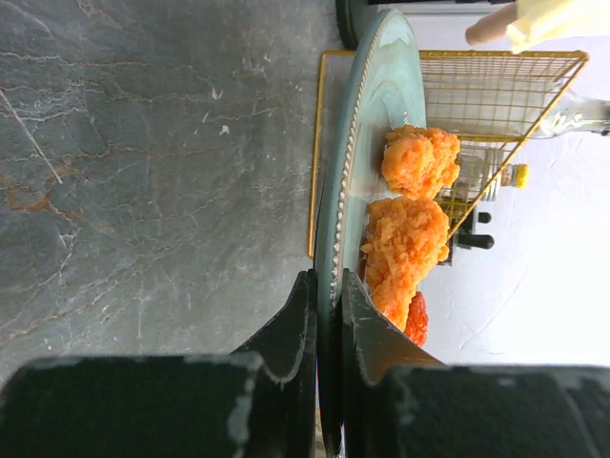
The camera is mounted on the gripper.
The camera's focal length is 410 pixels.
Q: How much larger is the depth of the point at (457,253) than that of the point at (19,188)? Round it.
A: 0.58 meters.
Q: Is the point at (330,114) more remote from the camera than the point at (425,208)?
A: Yes.
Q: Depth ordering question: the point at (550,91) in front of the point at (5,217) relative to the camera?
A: No.
